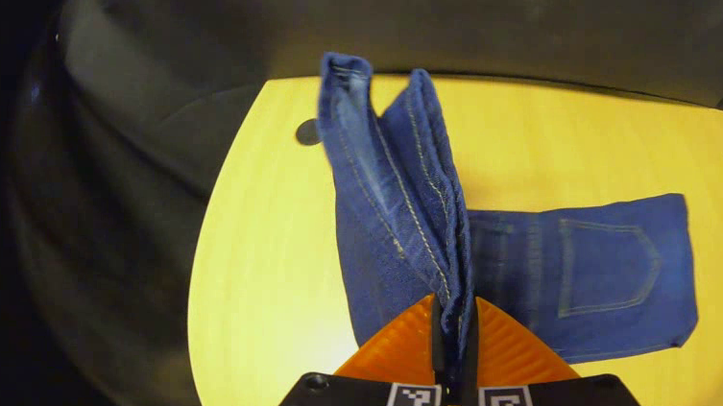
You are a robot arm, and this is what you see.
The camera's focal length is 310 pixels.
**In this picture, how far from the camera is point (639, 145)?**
0.297 metres

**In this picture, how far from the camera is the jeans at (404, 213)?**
0.152 metres

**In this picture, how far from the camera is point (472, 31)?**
0.305 metres

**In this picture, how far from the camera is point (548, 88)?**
0.373 metres

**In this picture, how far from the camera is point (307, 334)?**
0.331 metres

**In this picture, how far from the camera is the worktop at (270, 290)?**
0.365 metres

